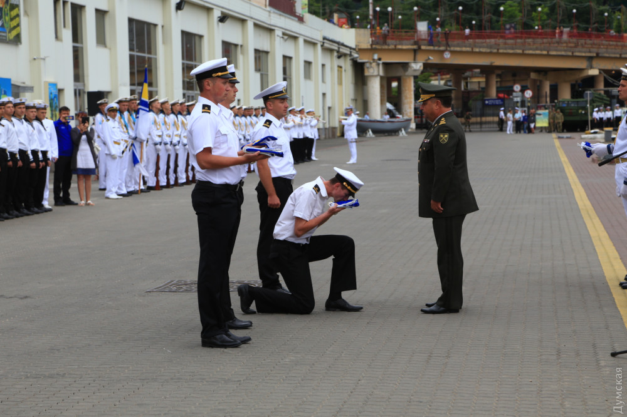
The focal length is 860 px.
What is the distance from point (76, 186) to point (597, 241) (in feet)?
50.8

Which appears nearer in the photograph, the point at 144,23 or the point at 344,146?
the point at 144,23

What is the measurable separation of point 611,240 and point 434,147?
16.2ft

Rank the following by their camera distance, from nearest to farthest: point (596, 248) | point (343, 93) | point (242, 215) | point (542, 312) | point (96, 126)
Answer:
point (542, 312) < point (596, 248) < point (242, 215) < point (96, 126) < point (343, 93)

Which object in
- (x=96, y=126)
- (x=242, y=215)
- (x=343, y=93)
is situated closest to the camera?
(x=242, y=215)

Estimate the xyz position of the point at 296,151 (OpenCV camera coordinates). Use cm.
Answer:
(-60, -205, 3103)

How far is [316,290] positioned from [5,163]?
8793 mm

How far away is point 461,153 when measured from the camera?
7426mm

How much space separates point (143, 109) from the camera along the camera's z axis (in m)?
20.4

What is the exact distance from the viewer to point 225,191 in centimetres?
612

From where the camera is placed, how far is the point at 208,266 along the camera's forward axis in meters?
6.17

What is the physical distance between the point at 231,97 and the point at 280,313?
210 cm

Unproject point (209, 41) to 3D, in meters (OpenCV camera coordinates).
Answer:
(-4.54, -7.35, 37.59)

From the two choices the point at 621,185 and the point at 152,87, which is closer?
the point at 621,185

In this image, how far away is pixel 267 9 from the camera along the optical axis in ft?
149

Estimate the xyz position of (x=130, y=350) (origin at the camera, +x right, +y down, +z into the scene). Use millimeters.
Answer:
(-1317, 1028, 6184)

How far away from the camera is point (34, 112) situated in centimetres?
1609

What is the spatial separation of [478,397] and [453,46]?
220 ft

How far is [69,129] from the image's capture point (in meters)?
18.0

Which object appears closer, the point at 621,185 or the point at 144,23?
the point at 621,185

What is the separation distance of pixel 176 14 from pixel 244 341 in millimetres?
29088

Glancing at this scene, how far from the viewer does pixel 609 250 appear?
10.5 metres

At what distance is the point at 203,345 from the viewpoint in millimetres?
6297
